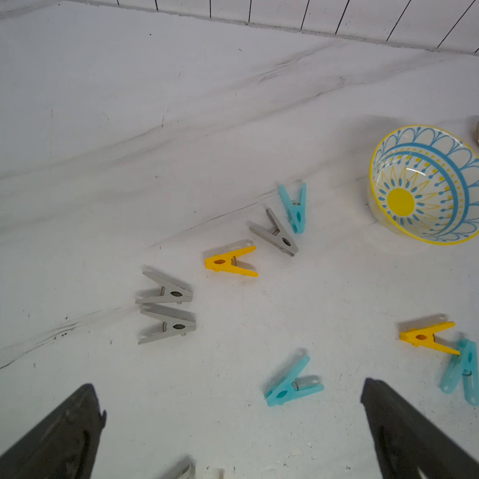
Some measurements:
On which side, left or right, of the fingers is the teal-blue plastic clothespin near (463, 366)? right
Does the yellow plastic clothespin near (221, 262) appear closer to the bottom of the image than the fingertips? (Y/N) N
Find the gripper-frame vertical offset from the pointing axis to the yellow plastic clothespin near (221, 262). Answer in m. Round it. 0.06 m down
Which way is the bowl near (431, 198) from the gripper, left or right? right
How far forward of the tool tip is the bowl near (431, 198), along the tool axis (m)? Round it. 0.23 m
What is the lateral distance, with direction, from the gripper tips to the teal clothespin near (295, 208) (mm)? 81 mm to the right
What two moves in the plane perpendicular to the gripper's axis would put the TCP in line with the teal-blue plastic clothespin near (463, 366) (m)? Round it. 0.23 m to the right, 0.13 m down
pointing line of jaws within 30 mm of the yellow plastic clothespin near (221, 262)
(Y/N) N
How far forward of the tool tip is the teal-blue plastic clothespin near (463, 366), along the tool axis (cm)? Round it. 12 cm
